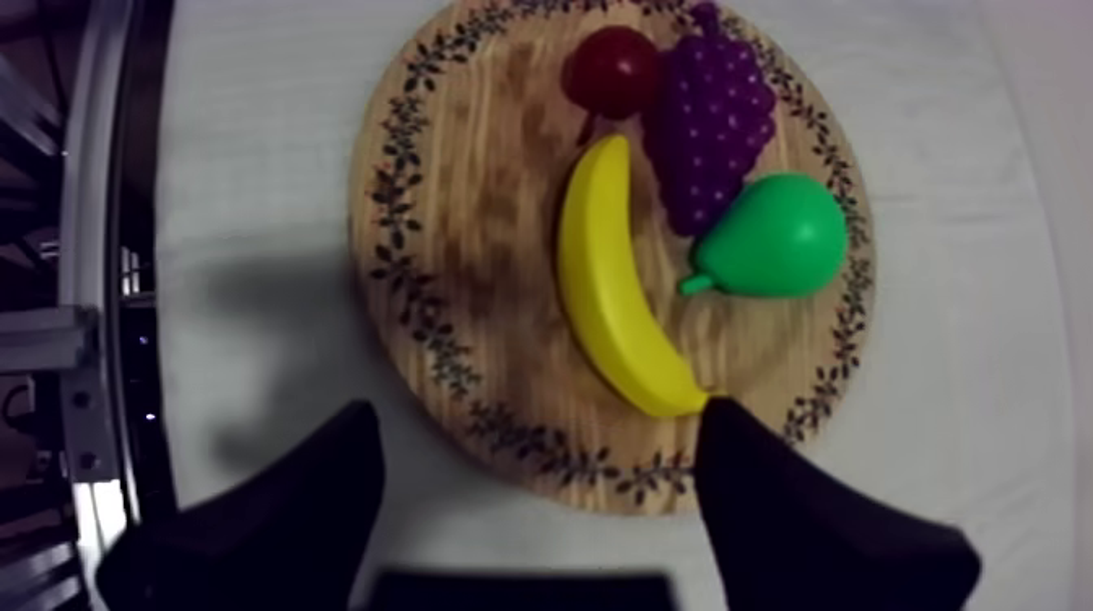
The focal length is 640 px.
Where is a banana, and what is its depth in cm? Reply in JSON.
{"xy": [628, 346], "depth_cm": 27.5}
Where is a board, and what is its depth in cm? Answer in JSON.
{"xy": [464, 151], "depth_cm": 29.5}
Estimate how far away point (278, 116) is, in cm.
27.3
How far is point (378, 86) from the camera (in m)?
0.280
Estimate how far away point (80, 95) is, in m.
0.241
